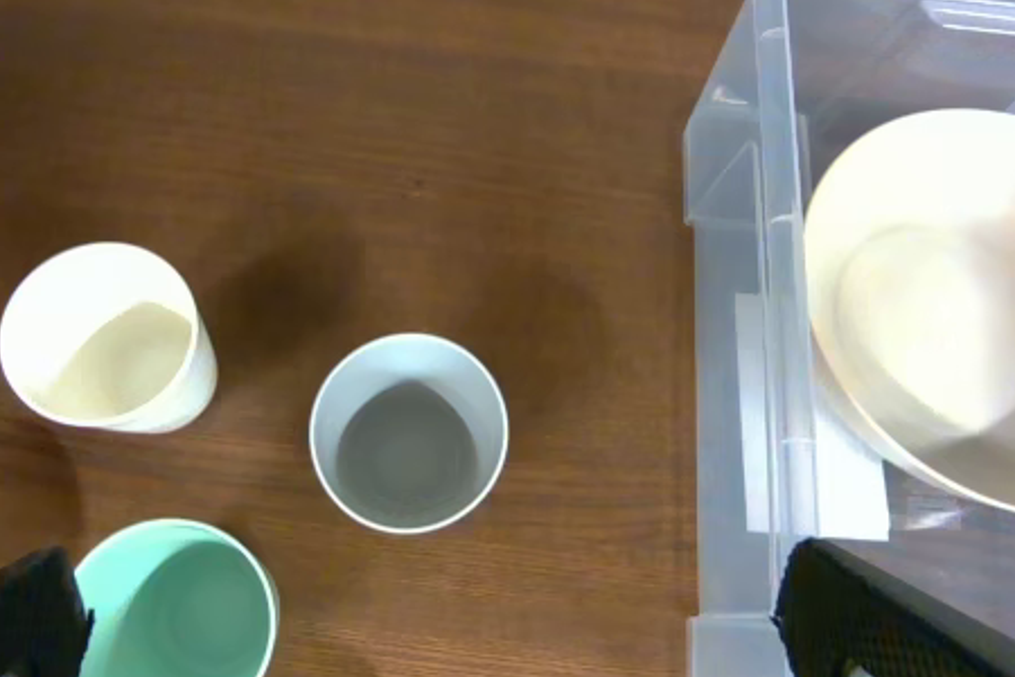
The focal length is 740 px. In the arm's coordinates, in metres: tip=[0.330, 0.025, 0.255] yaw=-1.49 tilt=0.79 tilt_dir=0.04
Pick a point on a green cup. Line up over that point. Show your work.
Green cup: pixel (179, 592)
Where the gripper would land: (416, 579)
Error right in the image ≈ -0.109 m
Error up in the image ≈ -0.007 m
Image right, in the arm's axes = (cos(yaw), sin(yaw)) = (cos(-1.49), sin(-1.49)) = (0.081, -0.997)
Image up, in the arm's axes = (-sin(yaw), cos(yaw)) = (0.997, 0.081)
Move = error right · image right + error up · image up = -0.109 · (0.081, -0.997) + (-0.007) · (0.997, 0.081) = (-0.016, 0.108) m
Target = tip + move = (0.330, 0.025) + (-0.016, 0.108) = (0.314, 0.133) m
Distance to move = √((-0.016)² + 0.108²) = 0.109 m
Already lined up (within 0.02 m)? 0.109 ≥ 0.02, so no
